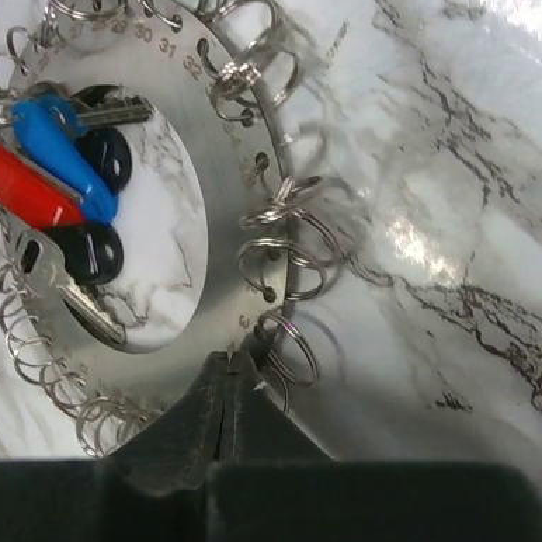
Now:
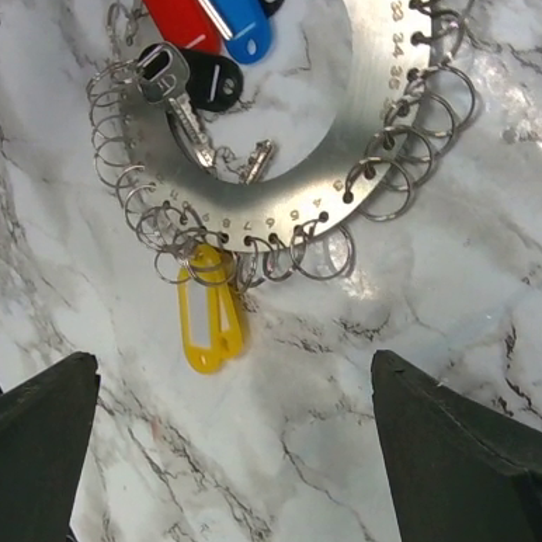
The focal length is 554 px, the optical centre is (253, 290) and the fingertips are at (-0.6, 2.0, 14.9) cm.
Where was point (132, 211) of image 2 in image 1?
[66, 413]
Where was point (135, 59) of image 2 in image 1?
[15, 256]
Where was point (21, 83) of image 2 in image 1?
out of view
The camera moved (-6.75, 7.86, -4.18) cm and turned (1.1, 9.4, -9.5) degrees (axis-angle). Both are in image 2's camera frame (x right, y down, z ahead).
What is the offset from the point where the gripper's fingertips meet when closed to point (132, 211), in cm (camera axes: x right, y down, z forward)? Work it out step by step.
Same point in image 1: (66, 413)
Lens distortion: small
With the camera's turn undone = (66, 413) rotated by (-1.1, -9.4, 9.5) degrees = (-64, 391)
Shift in x = -64 - 132 = -196 px
Pixels from centre = -64 - 253 = -317 px
Depth = (focal length * move right - pixels from centre * move ahead) / shift = (554 * (-6.75) - (-317) * (-4.18)) / (-196) = (-3739.5 - 1325.06) / (-196) = -5064.56 / (-196) = 25.8 cm
Right of the camera = (x - centre x) * depth / focal length = (132 - 253) * 25.8 / 554 = -5.6 cm
Down from the camera = (y - centre y) * depth / focal length = (211 - 290) * 25.8 / 554 = -3.7 cm
Offset = (right, down, depth) - fingertips = (-5.6, -3.7, 25.8) - (-0.6, 2.0, 14.9) = (-5.0, -5.7, 10.9) cm
Between the fingers? no
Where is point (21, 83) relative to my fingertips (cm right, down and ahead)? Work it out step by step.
Same point in image 1: out of view, so can't triangulate
Depth by eye: about 29.6 cm
Right of the camera: about -12.5 cm
Down from the camera: about -11.2 cm
Offset = (right, down, depth) - fingertips = (-12.5, -11.2, 29.6) - (-0.6, 2.0, 14.9) = (-11.9, -13.2, 14.7) cm
Between the fingers? no
